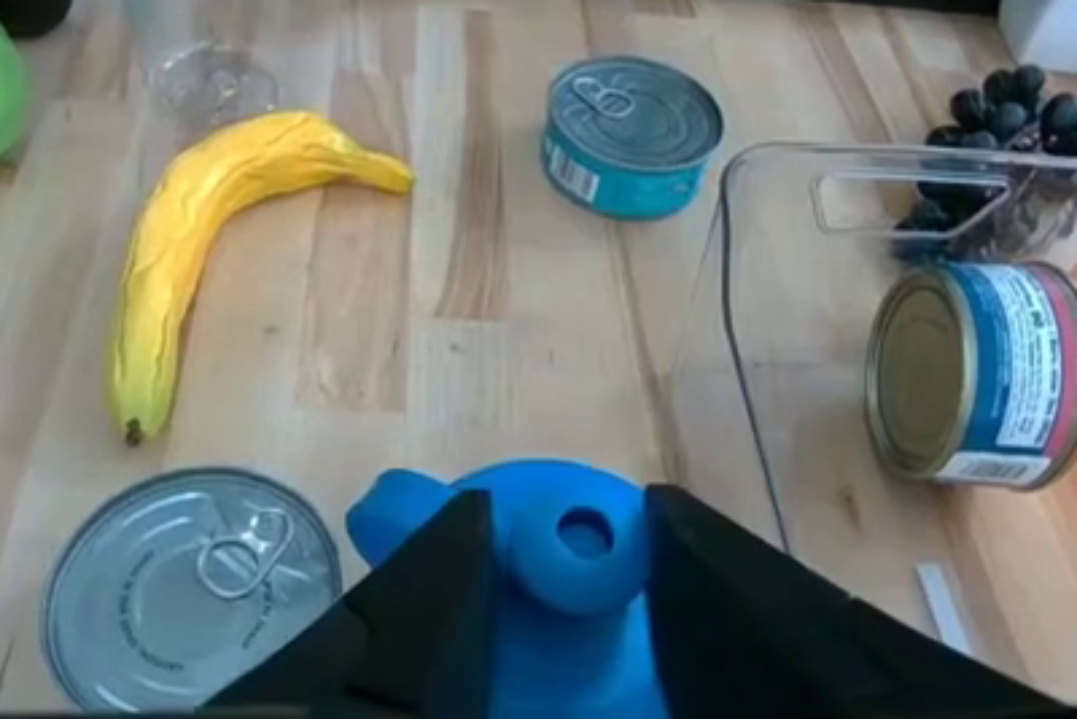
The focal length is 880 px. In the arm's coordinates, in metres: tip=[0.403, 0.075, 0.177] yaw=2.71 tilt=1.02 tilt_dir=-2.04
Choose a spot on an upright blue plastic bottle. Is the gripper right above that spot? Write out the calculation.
Upright blue plastic bottle: pixel (547, 693)
Going straight down, the gripper lands at: (586, 535)
Gap right in the picture ≈ -0.006 m
Gap up in the picture ≈ -0.019 m
Picture right, in the arm's axes = (cos(yaw), sin(yaw)) = (cos(2.71), sin(2.71)) = (-0.908, 0.418)
Picture up, in the arm's axes = (-sin(yaw), cos(yaw)) = (-0.418, -0.908)
Move = gap right × picture right + gap up × picture up = -0.006 × (-0.908, 0.418) + (-0.019) × (-0.418, -0.908) = (0.013, 0.015) m
New position = tip + move = (0.403, 0.075) + (0.013, 0.015) = (0.416, 0.090) m
Distance to move = √(0.013² + 0.015²) = 0.01985 m
Lined up (within 0.02 m)? 0.01985 < 0.02, so yes
